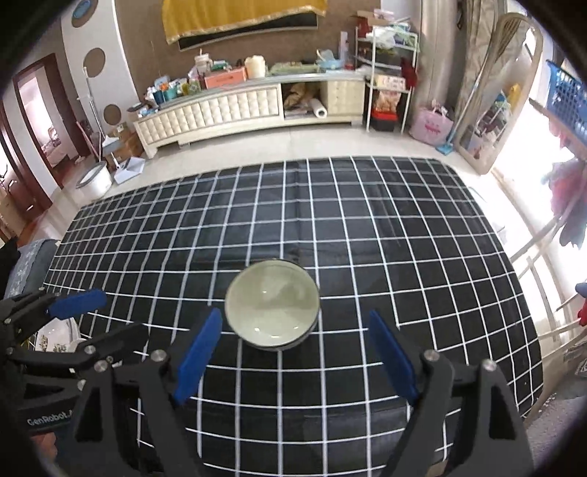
[request] Of the two, the spot at pixel (323, 199) and the counter seen at (421, 235), which one is farther back?
[reply] the spot at pixel (323, 199)
[request] At which pixel can you see a bowl, and how far away, in millimetres?
[reply] (271, 303), 280 millimetres
[request] What distance separates the spot at pixel (205, 194) from the camera? In millimetres, please.
[reply] 437 millimetres
[request] depth from camera for the spot at pixel (436, 120)
In millimetres, please.
[reply] 1168 millimetres
